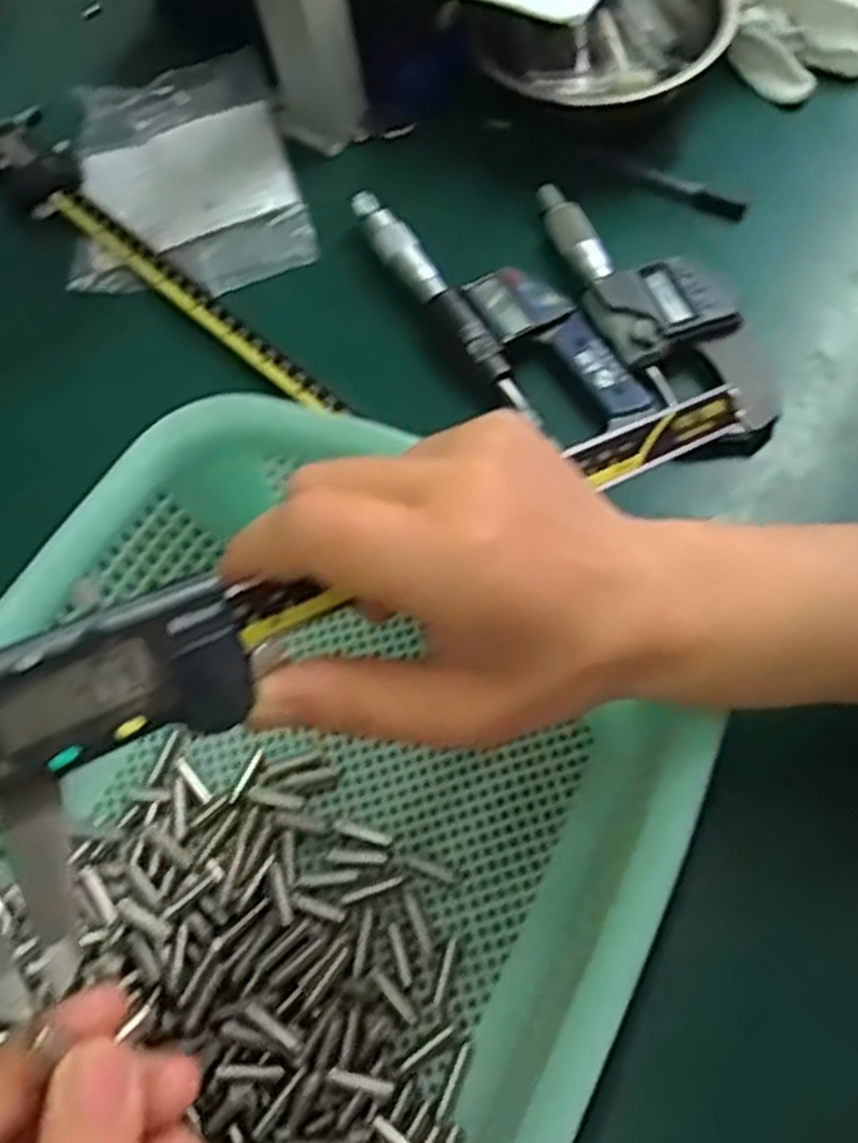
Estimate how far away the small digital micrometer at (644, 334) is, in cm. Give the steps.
Opposite edges: (537, 199), (781, 407)
Real size ≈ 13.8 cm
Size in the image = √((781 − 537)² + (407 − 199)²) = 321 px
Focal length ≈ 960 px
Distance = focal length × real size ÷ size in the image = 960 × 13.8 ÷ 321 = 41.3 cm
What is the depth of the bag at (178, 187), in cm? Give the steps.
Opposite edges: (74, 251), (320, 251)
Real size ≈ 12.7 cm
Size in the image = 320 − 74 = 246 px
Distance = focal length × real size ÷ size in the image = 960 × 12.7 ÷ 246 = 49.6 cm
